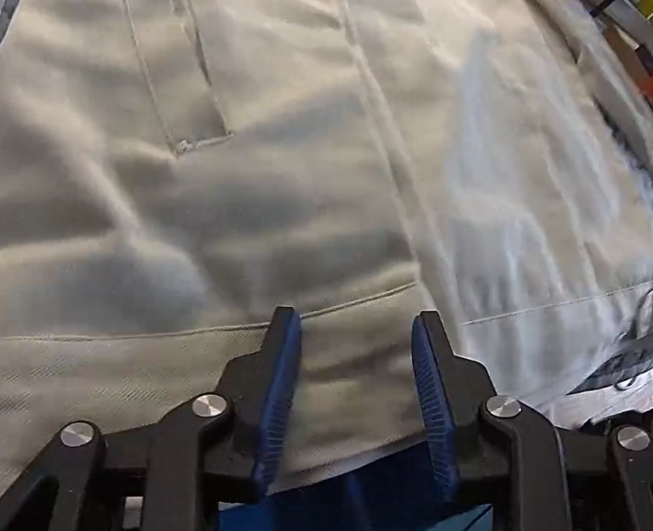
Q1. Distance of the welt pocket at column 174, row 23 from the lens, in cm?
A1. ~14.3 cm.

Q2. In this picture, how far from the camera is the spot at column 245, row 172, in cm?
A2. ~14.3 cm.

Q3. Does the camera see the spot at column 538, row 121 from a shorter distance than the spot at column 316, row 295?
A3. Nope.

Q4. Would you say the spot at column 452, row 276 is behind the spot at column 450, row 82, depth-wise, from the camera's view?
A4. Nope.

